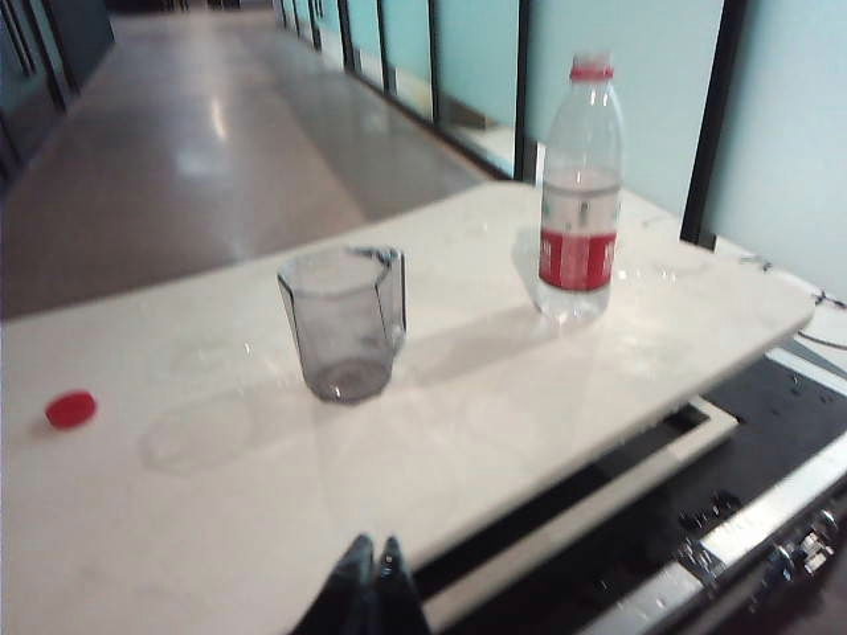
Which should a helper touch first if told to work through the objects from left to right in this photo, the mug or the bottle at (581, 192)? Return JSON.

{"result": "the mug"}

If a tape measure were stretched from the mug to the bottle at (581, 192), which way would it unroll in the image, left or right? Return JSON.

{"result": "right"}

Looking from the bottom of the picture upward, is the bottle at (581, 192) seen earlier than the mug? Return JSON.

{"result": "no"}

